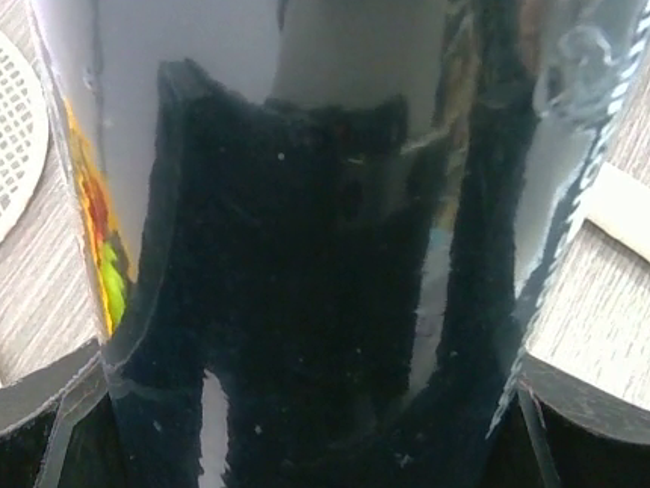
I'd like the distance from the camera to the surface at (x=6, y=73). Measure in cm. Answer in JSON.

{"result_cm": 38}

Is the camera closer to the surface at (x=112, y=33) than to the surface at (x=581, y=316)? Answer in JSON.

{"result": true}

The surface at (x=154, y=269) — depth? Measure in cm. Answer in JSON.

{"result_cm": 7}

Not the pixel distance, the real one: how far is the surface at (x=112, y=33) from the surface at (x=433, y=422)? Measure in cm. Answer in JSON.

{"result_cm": 6}

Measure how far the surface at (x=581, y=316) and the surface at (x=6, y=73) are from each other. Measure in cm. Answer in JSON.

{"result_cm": 37}

